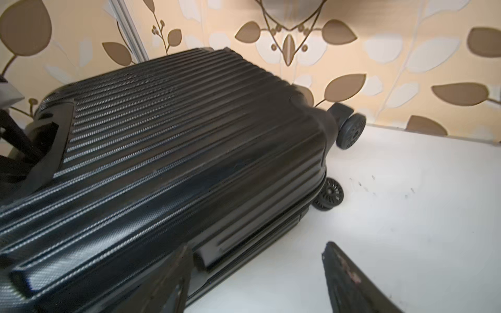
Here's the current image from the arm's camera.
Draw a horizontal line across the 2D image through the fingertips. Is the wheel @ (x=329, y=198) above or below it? In the 2D image, the wheel @ (x=329, y=198) is above the fingertips.
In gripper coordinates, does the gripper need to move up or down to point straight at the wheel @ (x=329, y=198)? Go down.
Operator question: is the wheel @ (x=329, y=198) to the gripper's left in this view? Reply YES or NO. NO
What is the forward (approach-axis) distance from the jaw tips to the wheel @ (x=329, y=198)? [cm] 20.9 cm from the fingertips.
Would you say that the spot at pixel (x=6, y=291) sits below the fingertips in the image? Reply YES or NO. YES.
